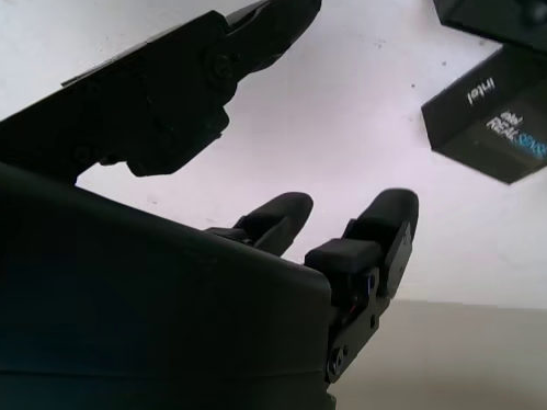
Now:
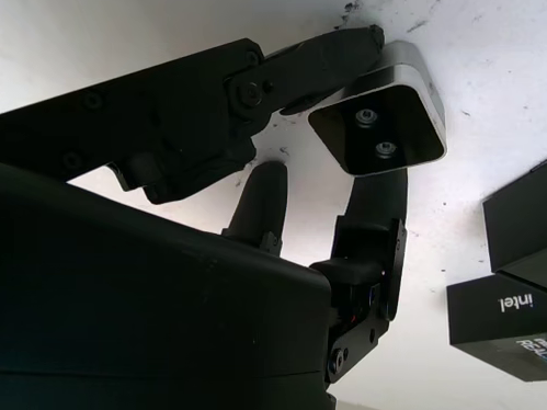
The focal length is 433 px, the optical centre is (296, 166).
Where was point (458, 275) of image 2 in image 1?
[428, 88]
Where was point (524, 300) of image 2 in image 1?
[487, 85]
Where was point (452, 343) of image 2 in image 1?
[434, 150]
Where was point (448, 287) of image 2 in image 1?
[422, 108]
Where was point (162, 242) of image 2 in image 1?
on the gripper
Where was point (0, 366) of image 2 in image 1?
on the gripper
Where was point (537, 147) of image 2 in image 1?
out of view
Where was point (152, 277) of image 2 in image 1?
on the gripper
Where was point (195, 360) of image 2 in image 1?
on the gripper
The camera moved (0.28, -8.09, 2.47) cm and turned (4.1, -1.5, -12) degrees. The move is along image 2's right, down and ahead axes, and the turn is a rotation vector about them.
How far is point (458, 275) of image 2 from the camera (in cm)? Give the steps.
Same point in image 1: (428, 88)
Lens distortion: small
Without the rotation = (428, 88) rotated by (-4.1, 1.5, 12) degrees = (449, 149)
Shift in y = 149 − 275 = -126 px
Pixels from centre = 149 − 166 = -17 px
Depth = (focal length × move down − pixels from centre × move ahead) ÷ shift = (433 × (-8.09) − (-17) × 2.47) ÷ (-126) = (-3502.97 − (-41.99)) ÷ (-126) = -3460.98 ÷ (-126) = 27.5 cm
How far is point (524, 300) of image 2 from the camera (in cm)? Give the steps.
Same point in image 1: (487, 85)
Lens distortion: small
Without the rotation = (487, 85) rotated by (-4.1, 1.5, 12) degrees = (509, 158)
Shift in y = 158 − 300 = -142 px
Pixels from centre = 158 − 166 = -8 px
Depth = (focal length × move down − pixels from centre × move ahead) ÷ shift = (433 × (-8.09) − (-8) × 2.47) ÷ (-142) = (-3502.97 − (-19.76)) ÷ (-142) = -3483.21 ÷ (-142) = 24.5 cm
